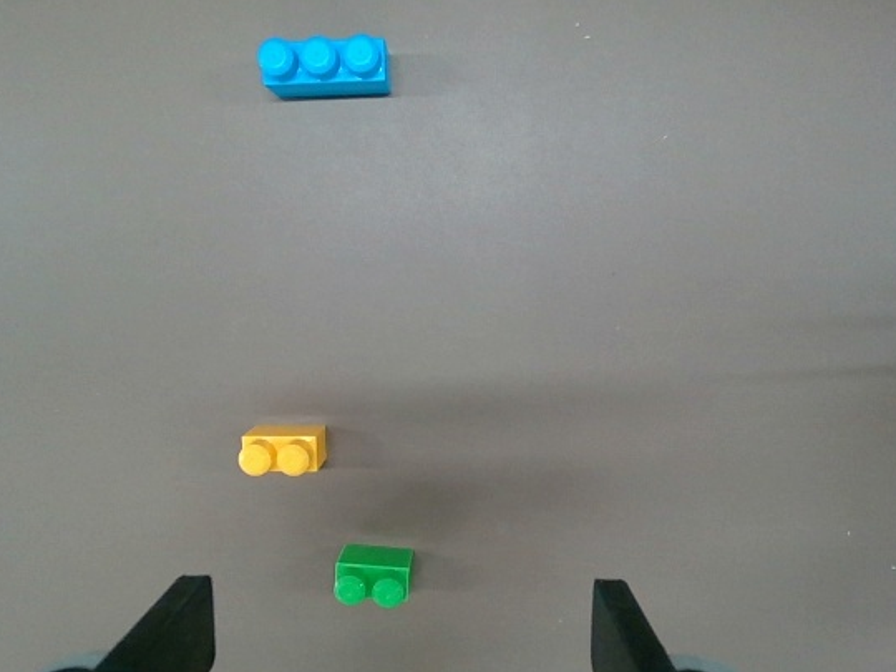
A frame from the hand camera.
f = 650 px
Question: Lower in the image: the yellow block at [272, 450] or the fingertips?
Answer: the fingertips

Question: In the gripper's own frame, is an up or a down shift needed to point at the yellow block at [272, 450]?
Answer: down

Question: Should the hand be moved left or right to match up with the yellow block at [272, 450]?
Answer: left

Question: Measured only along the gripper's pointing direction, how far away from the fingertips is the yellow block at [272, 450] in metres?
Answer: around 0.35 m

